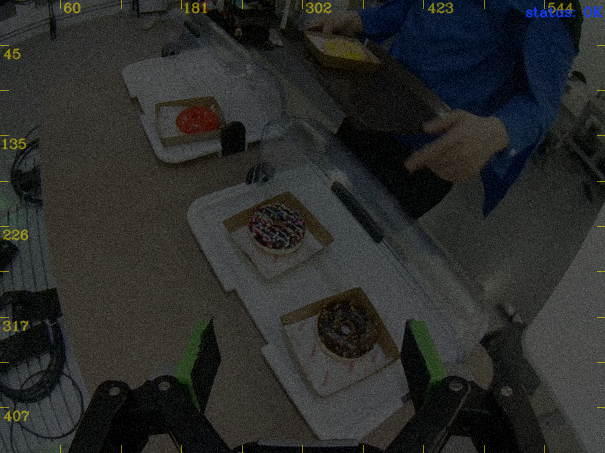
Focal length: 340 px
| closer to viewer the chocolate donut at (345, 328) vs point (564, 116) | The chocolate donut at (345, 328) |
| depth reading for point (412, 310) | 56 cm |
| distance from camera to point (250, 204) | 60 cm |
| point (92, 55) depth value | 230 cm |
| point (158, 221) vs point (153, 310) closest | Point (153, 310) |
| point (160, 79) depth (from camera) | 81 cm |
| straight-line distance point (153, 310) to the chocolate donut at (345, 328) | 29 cm |
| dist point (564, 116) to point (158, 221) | 560 cm |
